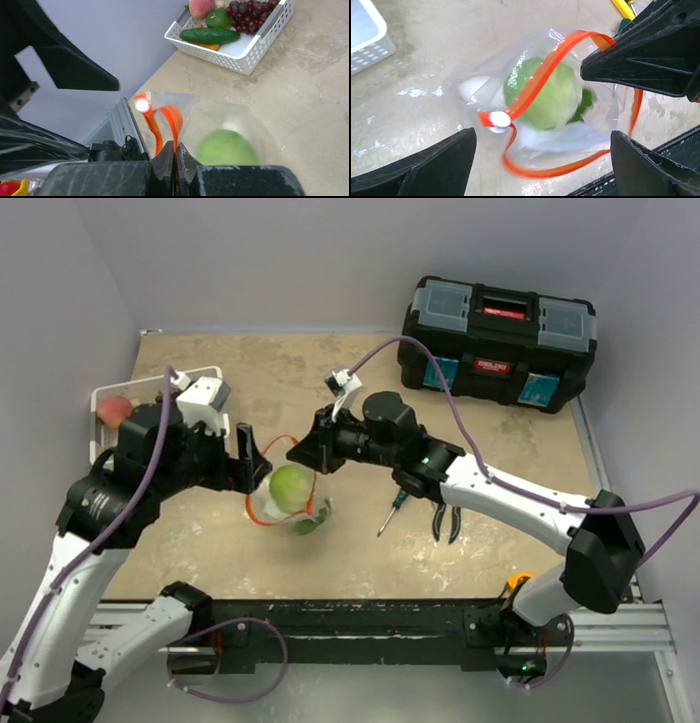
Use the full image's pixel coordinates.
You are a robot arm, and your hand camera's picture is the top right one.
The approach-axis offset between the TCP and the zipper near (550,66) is 5.5 centimetres.
